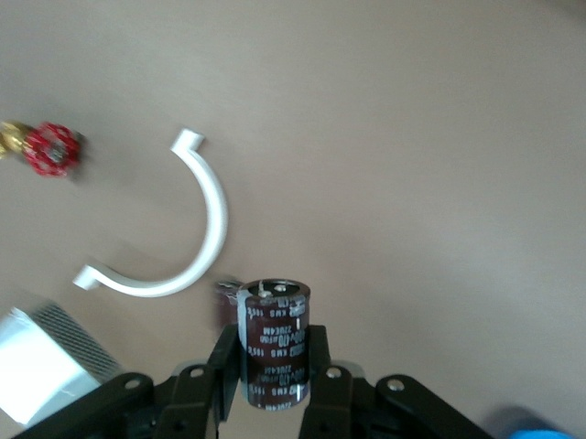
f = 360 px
<question>Check whether the width of the capacitor at [273, 341] is under 5 cm. Return a boolean.</question>
<answer>True</answer>
<question>Measure longest side of the capacitor at [273, 341]. Use cm.</question>
<answer>Around 5 cm.</answer>
<question>distance from camera to the red valve at [50, 149]? Use cm.</question>
<answer>Around 33 cm.</answer>
<question>How far do you reckon the grey box at [41, 365] is from the red valve at [50, 149]? Use cm.</question>
<answer>Around 22 cm.</answer>
